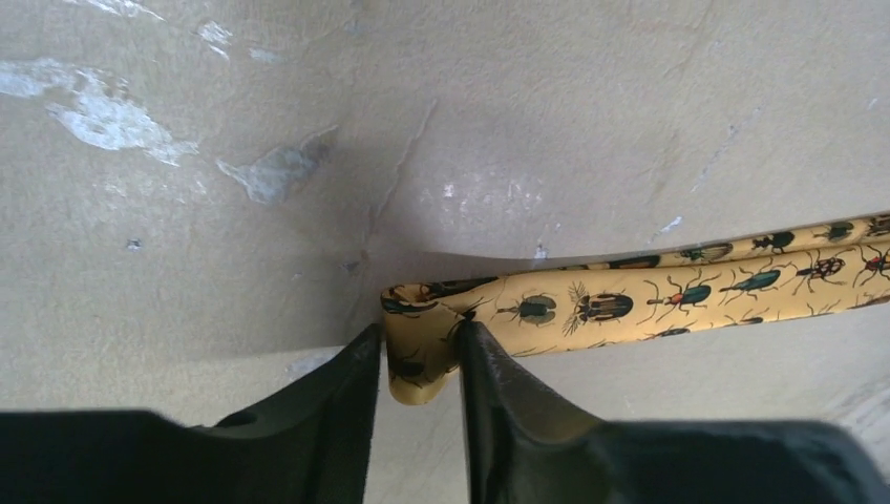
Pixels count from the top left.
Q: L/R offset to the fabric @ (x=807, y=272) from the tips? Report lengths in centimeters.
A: Right by 16.2 centimeters
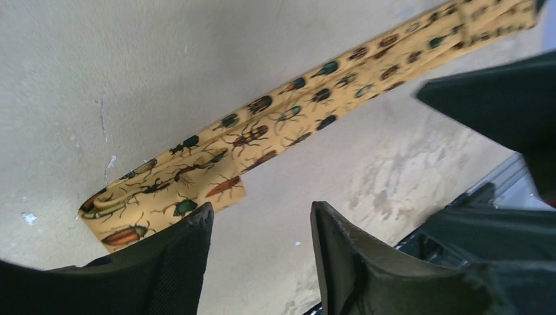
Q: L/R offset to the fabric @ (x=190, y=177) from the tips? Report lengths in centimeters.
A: Left by 4.8 centimeters
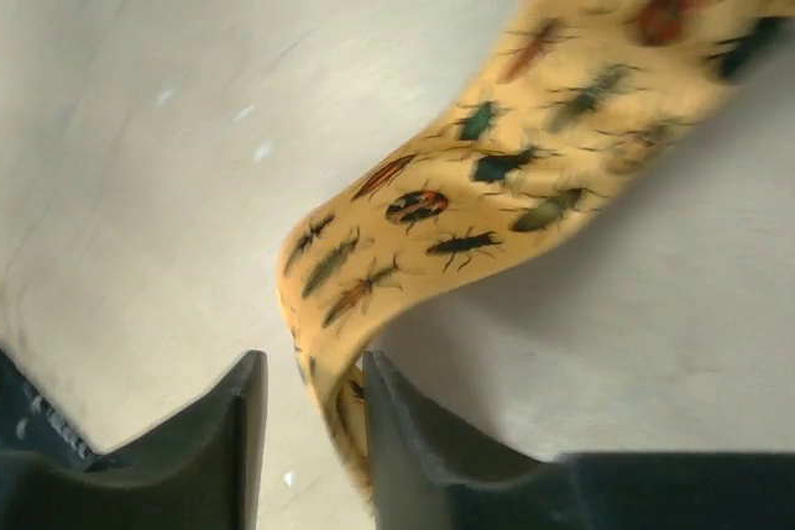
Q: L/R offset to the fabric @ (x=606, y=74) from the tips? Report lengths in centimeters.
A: Right by 8.5 centimeters
